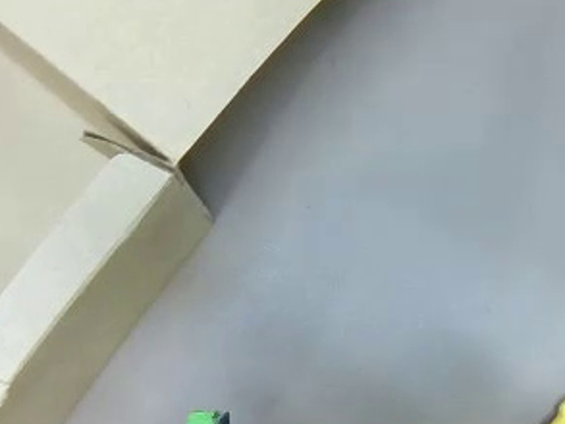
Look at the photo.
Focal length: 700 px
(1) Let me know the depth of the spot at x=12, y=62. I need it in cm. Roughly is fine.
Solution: 27 cm
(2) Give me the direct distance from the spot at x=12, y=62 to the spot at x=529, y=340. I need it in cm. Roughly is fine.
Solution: 24 cm
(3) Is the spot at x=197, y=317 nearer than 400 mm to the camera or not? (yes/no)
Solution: yes
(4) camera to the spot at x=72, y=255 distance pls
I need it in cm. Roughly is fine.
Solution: 17 cm
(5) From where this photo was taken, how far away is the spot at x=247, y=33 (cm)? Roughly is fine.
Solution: 19 cm
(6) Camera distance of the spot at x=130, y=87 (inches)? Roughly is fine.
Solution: 7 in
